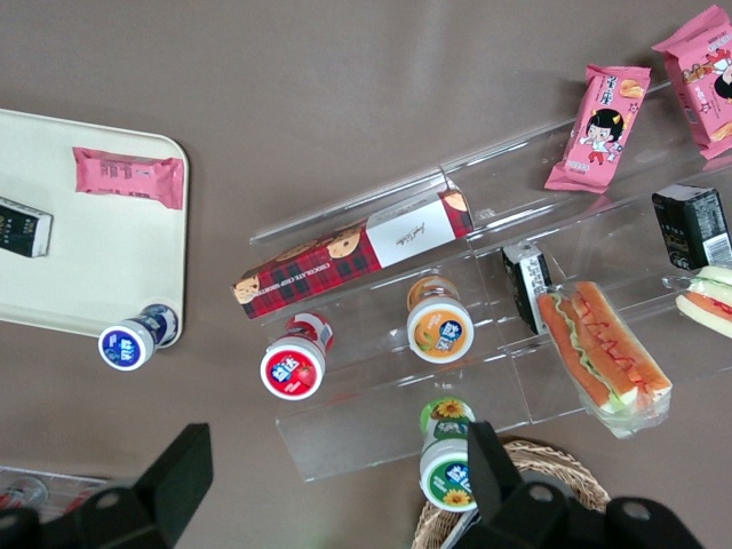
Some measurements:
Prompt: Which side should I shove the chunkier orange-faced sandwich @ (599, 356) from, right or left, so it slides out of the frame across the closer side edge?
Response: left

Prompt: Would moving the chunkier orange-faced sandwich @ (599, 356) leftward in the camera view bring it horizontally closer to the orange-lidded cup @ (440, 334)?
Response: yes

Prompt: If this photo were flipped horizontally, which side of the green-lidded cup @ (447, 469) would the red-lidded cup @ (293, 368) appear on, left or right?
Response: right

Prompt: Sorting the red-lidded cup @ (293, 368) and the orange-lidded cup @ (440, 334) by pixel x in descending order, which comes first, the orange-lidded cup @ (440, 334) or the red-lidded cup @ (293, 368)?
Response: the orange-lidded cup

